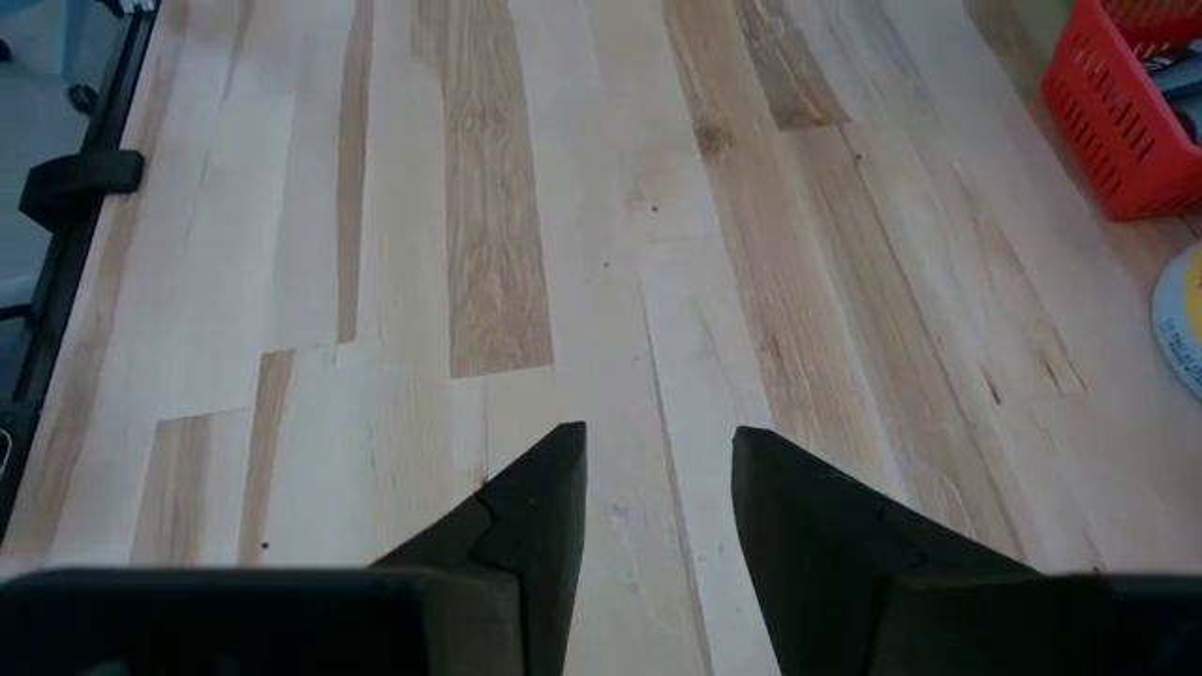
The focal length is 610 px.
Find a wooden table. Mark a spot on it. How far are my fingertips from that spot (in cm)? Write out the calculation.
Where the fingertips would meet: pixel (660, 445), depth ≈ 10.9 cm
Wooden table: pixel (472, 226), depth ≈ 30.5 cm
Forward = object depth − fingertip depth = 30.5 − 10.9 = 19.6 cm
Right of the fingertips ≈ -7.5 cm
Down from the fingertips ≈ -7.6 cm
Distance = √(forward² + right² + down²) = √(19.6² + (-7.5)² + (-7.6)²) = 22.3 cm
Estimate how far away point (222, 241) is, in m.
0.308
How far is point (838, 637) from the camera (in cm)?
6.8
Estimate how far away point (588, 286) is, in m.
0.286
